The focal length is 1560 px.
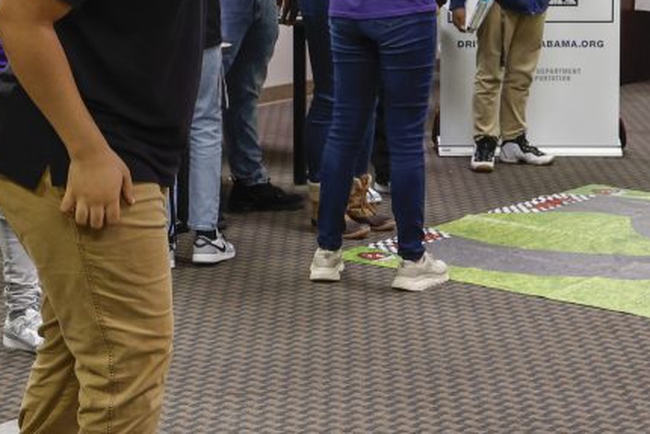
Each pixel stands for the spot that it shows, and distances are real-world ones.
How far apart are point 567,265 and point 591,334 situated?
770 millimetres

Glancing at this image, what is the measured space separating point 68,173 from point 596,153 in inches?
197

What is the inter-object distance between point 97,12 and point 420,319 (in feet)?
7.55

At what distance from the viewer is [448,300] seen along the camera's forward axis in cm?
473

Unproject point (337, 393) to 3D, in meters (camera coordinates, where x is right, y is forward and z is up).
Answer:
(0.03, 3.84, -0.43)

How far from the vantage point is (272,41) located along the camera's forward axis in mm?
5871

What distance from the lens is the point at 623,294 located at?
478 cm

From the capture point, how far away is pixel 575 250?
17.4 ft

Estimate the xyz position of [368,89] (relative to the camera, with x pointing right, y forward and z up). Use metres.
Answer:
(0.13, 4.67, 0.38)

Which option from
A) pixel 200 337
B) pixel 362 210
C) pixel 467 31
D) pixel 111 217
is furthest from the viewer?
pixel 467 31

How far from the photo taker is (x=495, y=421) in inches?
144

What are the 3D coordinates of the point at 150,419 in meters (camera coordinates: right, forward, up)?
(-0.28, 2.54, -0.33)

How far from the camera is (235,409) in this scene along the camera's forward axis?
3.73m

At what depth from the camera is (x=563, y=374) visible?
13.1 feet

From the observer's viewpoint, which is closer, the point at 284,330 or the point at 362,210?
the point at 284,330

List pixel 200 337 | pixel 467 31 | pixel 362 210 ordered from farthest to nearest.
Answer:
1. pixel 467 31
2. pixel 362 210
3. pixel 200 337

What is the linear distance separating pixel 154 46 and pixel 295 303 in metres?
2.34

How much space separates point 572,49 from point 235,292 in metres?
2.86

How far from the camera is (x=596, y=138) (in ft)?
23.5

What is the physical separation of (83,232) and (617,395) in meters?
1.82

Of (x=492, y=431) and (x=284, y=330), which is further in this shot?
(x=284, y=330)

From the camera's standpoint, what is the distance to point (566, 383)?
3.92 metres

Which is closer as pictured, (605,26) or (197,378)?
(197,378)
